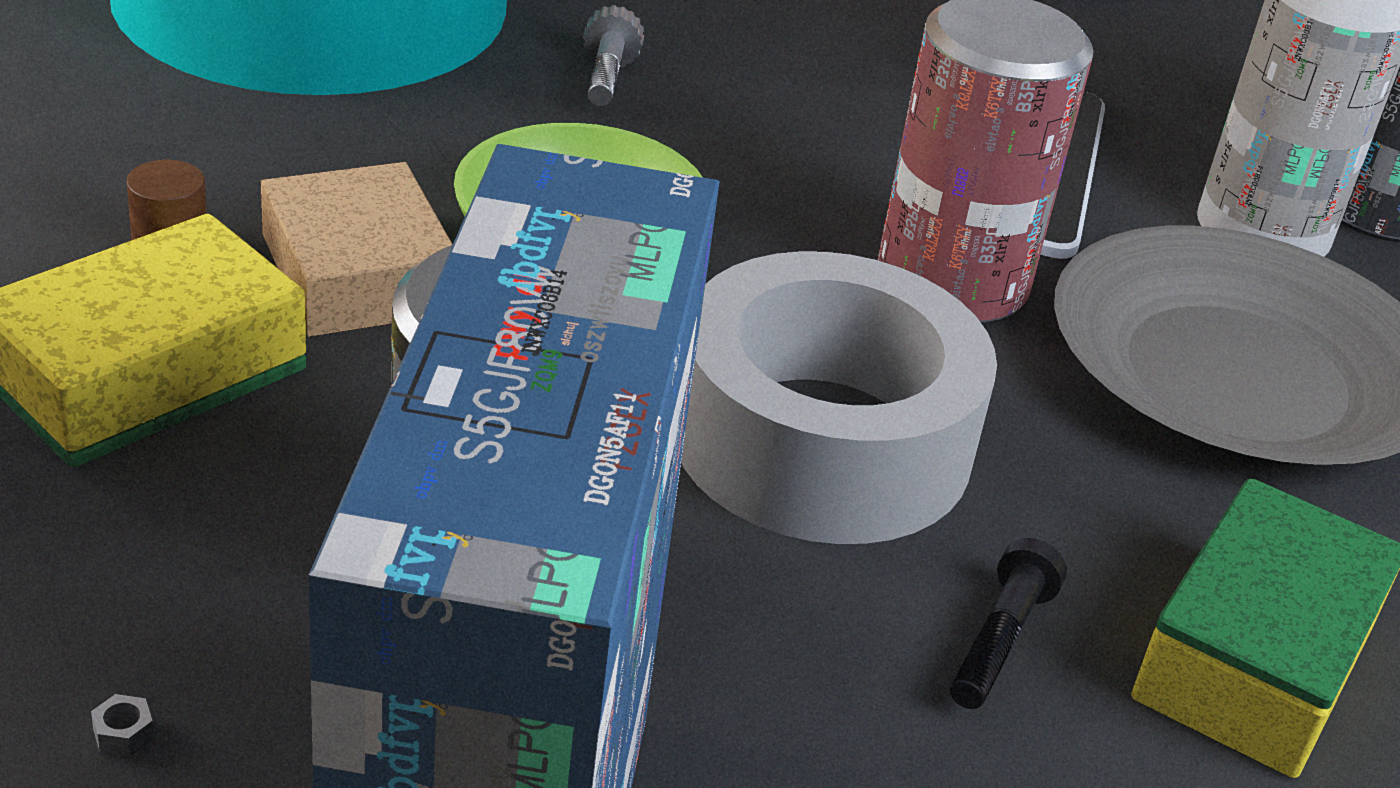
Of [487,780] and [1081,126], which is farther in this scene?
[1081,126]

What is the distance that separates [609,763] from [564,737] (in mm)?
59

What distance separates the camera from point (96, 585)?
622 millimetres

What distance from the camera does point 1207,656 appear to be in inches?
23.90

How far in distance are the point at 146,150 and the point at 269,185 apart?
0.093 m

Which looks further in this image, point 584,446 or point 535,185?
point 535,185

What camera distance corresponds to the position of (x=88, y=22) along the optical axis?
911 millimetres

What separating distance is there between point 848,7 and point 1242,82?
0.247 m

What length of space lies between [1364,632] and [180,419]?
16.29 inches

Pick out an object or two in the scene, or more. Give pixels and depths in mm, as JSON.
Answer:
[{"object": "sponge", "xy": [146, 337], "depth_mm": 667}, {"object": "box", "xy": [518, 493], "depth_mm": 378}]

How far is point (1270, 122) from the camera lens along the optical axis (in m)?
0.824

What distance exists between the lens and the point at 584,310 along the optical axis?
42.9 cm

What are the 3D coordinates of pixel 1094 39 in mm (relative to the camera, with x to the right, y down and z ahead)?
(210, -189, 1016)

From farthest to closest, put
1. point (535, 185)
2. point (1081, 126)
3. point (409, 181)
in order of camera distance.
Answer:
1. point (1081, 126)
2. point (409, 181)
3. point (535, 185)

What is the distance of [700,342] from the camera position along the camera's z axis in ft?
2.239

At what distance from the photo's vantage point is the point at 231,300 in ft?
2.261

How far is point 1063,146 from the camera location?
752 mm

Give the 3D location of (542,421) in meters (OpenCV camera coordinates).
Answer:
(-0.033, 0.006, 0.396)
